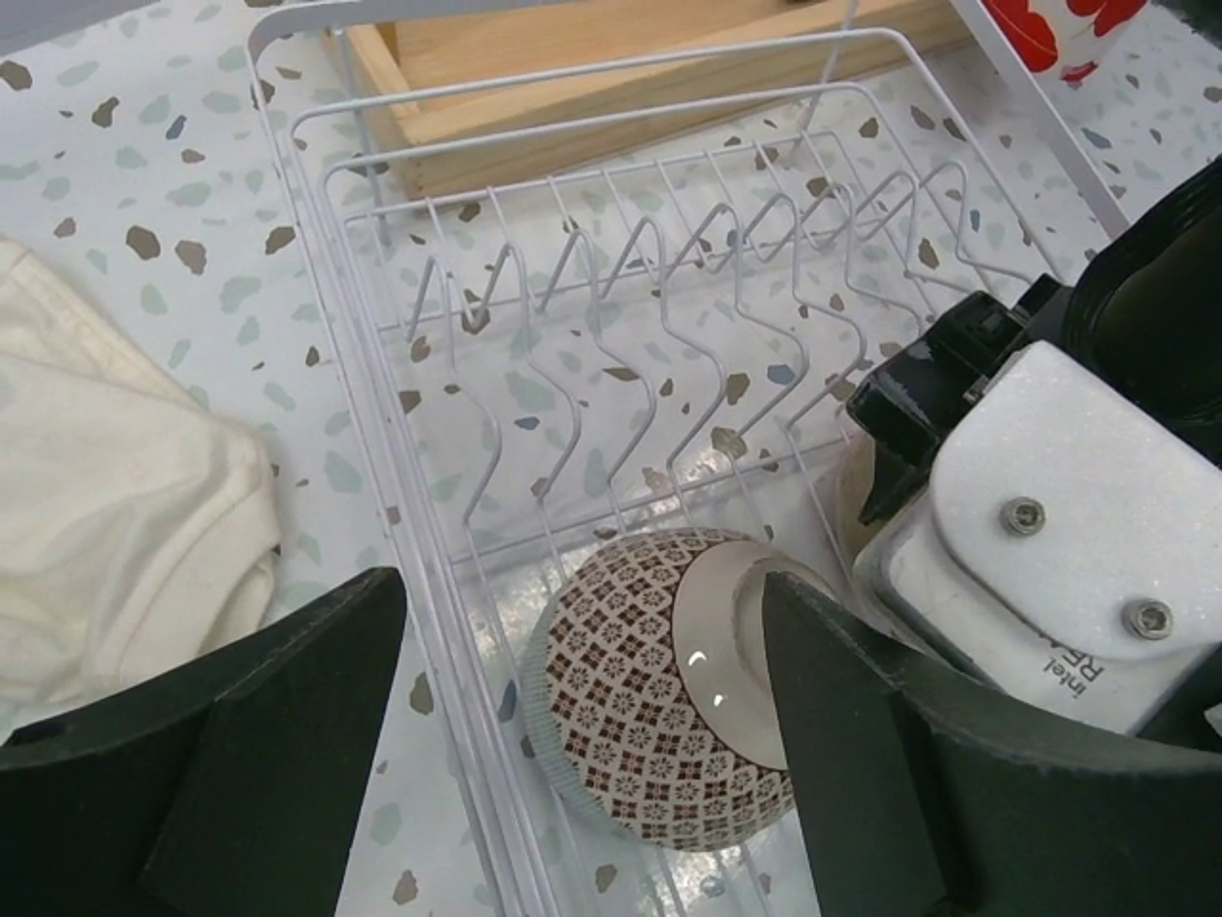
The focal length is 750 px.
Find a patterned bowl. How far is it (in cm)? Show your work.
Position in the image: (646, 692)
Opposite edges: (639, 836), (691, 527)
Size in pixels = sqrt((691 - 639)^2 + (836 - 527)^2) = 313 px
True size: about 9.8 cm
Distance from the camera = focal length * true size / size in pixels = 750 * 9.8 / 313 = 23.5 cm
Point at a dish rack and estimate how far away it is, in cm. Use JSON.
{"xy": [634, 354], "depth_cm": 36.9}
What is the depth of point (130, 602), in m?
0.258
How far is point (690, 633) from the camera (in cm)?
22.6
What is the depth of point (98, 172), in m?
0.356
